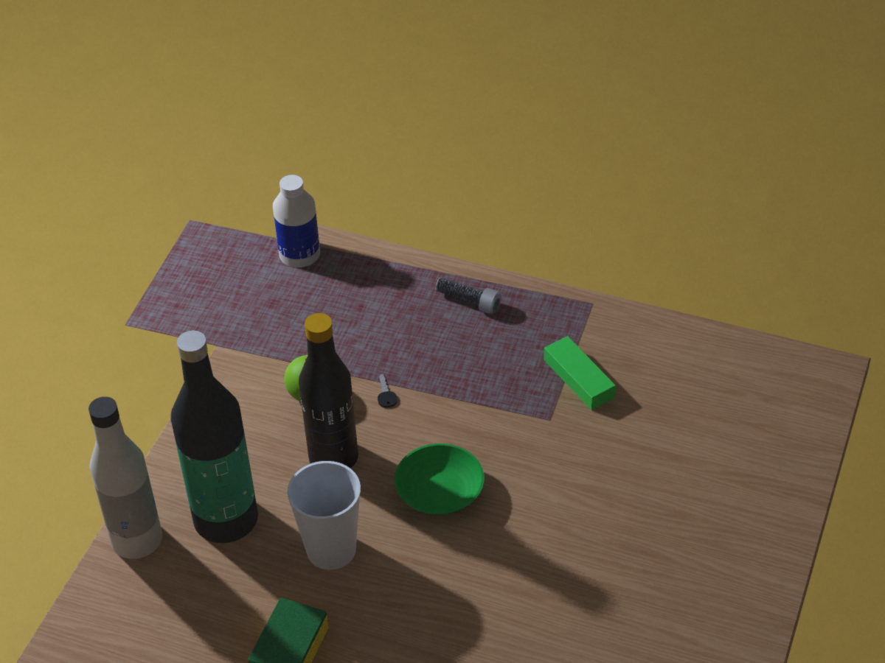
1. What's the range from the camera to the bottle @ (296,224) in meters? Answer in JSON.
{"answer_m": 2.25}
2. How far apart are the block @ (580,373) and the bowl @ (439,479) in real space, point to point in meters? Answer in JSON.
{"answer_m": 0.23}
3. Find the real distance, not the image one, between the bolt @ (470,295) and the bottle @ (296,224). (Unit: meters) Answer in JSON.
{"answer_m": 0.25}
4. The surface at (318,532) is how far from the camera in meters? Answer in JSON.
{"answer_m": 1.90}
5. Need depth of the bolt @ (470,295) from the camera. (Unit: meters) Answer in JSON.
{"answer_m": 2.23}
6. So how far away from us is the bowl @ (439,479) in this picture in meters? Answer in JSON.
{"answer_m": 2.04}
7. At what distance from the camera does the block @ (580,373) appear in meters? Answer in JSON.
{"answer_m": 2.13}
